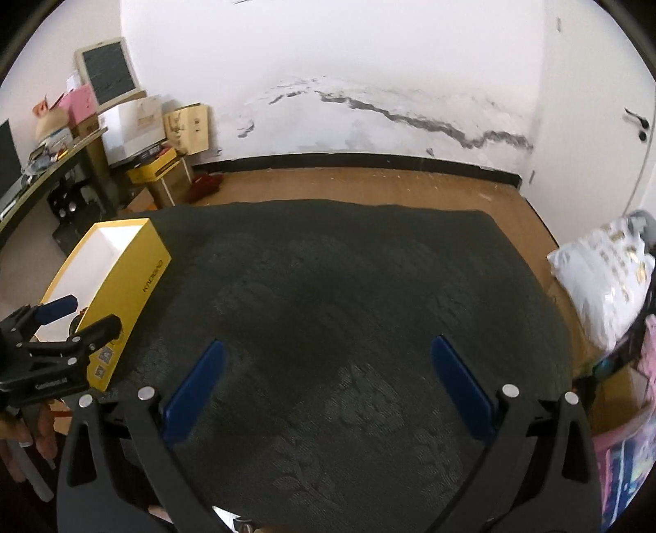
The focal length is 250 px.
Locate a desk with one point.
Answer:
(53,176)

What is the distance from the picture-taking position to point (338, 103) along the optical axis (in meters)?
1.29

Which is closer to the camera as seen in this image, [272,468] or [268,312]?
[272,468]

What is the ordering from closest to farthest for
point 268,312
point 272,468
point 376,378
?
point 272,468 → point 376,378 → point 268,312

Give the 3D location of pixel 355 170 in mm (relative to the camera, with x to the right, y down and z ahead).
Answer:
(175, -647, 1574)

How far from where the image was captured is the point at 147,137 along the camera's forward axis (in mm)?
1121

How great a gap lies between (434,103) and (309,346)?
157.4 cm

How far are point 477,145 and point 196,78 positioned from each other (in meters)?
1.95

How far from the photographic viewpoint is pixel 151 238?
0.38 metres

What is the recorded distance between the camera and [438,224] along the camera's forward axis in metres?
0.48

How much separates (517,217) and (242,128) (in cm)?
188.2

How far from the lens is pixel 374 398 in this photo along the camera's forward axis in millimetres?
269

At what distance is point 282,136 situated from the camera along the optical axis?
1485 mm

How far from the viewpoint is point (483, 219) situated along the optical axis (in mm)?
492

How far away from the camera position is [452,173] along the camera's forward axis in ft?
4.97

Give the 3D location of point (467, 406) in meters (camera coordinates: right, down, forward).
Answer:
(0.051, 0.051, 0.072)

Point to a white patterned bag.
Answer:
(607, 270)

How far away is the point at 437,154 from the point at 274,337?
162.3 centimetres

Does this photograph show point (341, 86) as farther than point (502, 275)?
Yes

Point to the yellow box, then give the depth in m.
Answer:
[135,279], 0.342 m
